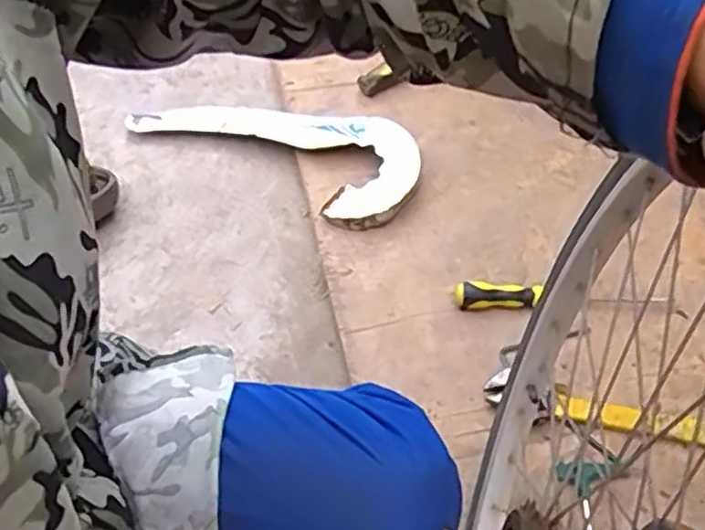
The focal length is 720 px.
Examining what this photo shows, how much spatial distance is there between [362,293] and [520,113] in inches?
14.32

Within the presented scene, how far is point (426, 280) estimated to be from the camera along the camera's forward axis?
0.875 metres

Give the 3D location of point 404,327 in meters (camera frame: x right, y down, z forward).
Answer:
(0.060, 0.073, 0.840)

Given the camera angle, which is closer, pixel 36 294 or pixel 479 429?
pixel 36 294

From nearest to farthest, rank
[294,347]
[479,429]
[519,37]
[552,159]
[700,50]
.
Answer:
[700,50] → [519,37] → [479,429] → [294,347] → [552,159]

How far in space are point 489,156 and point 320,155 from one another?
0.762 ft

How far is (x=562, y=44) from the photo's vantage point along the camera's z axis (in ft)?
0.611

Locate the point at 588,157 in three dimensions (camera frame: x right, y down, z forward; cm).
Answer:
(31.8, -14.5, 96.7)

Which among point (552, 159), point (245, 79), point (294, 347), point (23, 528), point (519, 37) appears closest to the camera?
point (519, 37)

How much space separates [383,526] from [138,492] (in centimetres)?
16.6

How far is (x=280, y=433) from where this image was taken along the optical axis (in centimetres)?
48.9

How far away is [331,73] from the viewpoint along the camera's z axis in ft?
3.489

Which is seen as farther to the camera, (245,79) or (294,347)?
(245,79)

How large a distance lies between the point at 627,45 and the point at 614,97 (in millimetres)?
15

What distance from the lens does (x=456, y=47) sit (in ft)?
0.821

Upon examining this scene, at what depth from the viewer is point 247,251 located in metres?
0.935

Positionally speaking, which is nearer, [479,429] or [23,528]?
[23,528]

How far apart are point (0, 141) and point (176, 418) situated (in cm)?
30.0

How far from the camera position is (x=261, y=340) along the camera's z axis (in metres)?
0.867

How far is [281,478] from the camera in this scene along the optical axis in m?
0.467

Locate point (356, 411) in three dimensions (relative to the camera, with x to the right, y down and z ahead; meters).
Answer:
(0.003, 0.102, 0.496)

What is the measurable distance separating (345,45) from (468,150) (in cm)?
68.5

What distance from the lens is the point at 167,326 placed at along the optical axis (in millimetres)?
867
